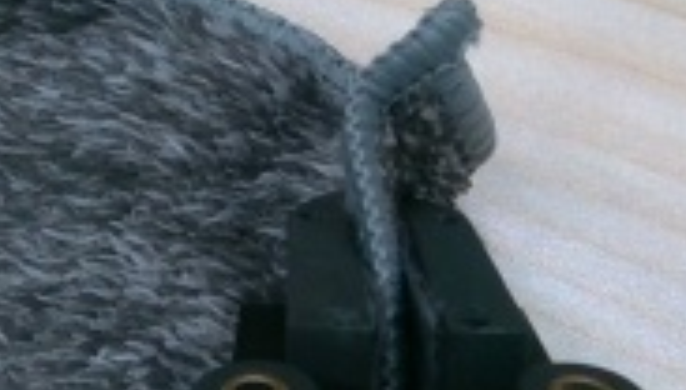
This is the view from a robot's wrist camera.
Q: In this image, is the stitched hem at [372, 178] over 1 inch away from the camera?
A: yes
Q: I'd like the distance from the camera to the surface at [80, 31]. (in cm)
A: 10.6 centimeters
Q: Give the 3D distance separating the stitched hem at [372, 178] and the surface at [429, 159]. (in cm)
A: 1.3 centimeters
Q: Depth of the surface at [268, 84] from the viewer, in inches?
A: 4.0 inches
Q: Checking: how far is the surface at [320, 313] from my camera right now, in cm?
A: 7.3 centimeters
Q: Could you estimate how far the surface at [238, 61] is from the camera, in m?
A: 0.101 meters
